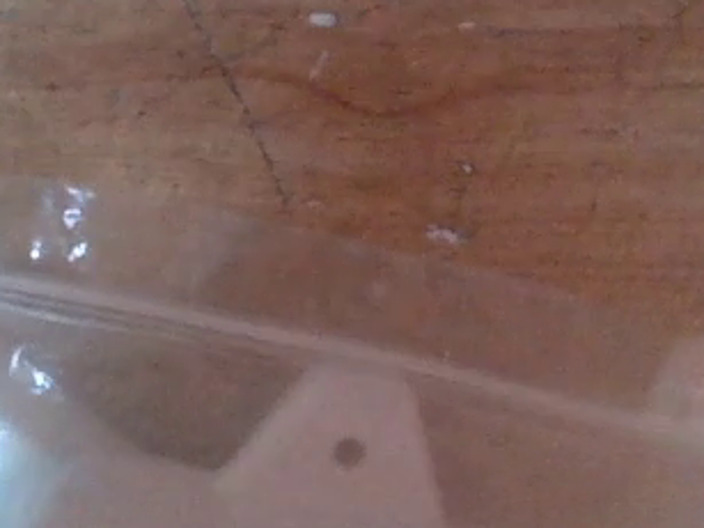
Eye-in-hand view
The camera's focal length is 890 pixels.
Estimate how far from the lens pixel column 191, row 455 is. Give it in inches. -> 4.1 inches
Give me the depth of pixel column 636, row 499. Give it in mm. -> 109 millimeters
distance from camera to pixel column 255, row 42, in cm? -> 10.1 centimeters
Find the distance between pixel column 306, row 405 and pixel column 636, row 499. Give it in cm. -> 4.1 centimeters
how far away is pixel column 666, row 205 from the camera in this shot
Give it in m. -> 0.104 meters
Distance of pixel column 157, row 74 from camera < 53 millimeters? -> nope
